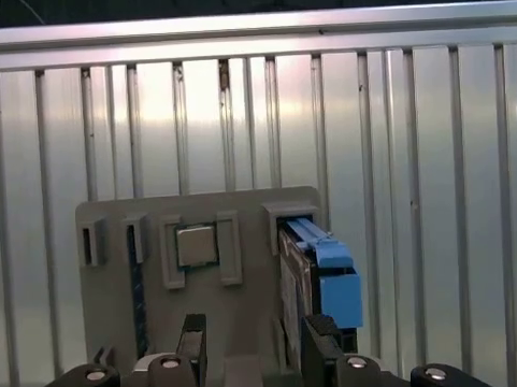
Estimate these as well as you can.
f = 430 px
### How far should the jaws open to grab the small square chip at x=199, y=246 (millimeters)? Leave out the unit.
32

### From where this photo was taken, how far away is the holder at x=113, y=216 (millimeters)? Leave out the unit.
359

